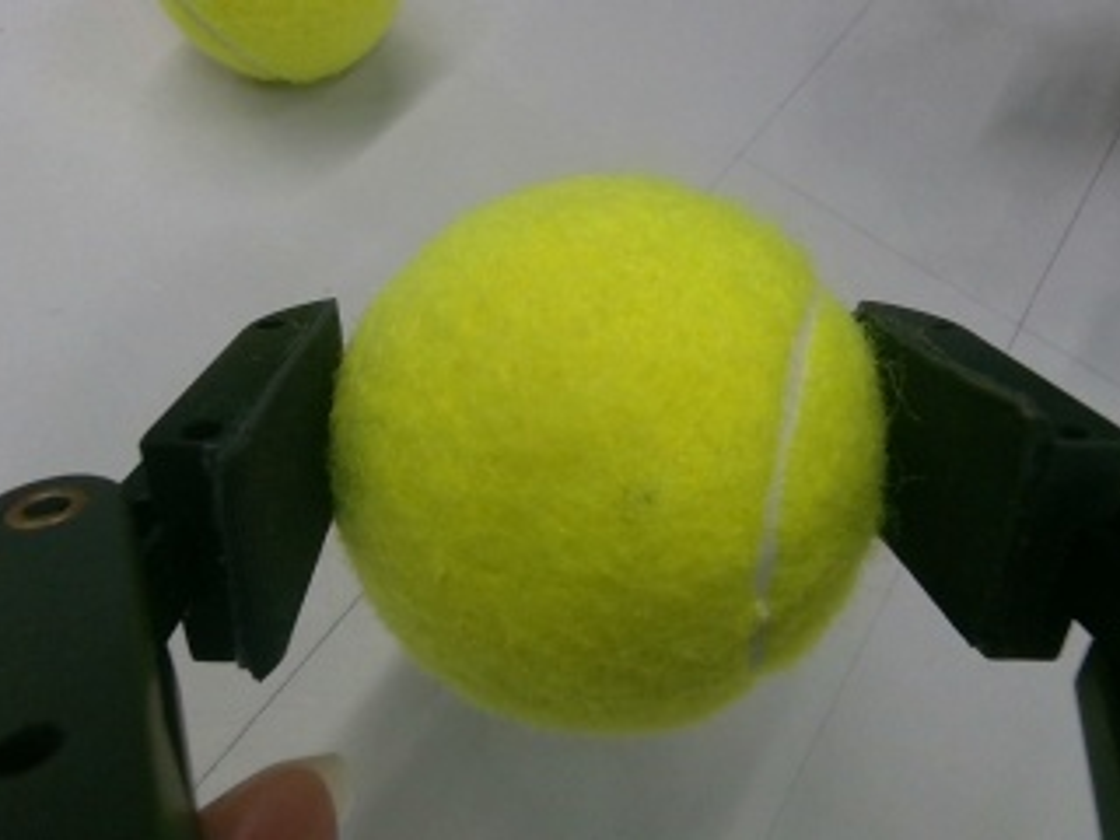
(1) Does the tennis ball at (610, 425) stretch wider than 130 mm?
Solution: No.
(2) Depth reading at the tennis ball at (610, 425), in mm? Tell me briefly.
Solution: Roughly 60 mm from the viewpoint.
